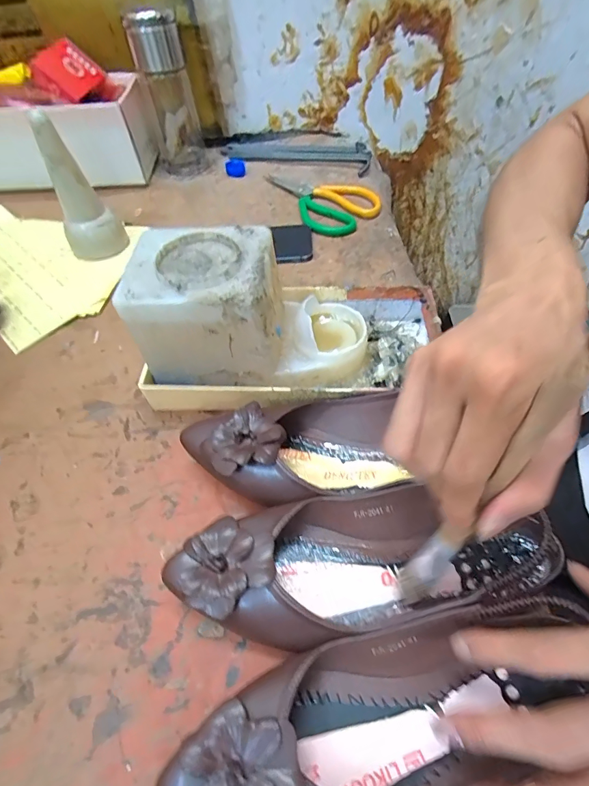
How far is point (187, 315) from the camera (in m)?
0.304
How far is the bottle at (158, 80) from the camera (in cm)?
56.2
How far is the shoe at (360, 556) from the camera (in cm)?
26.5
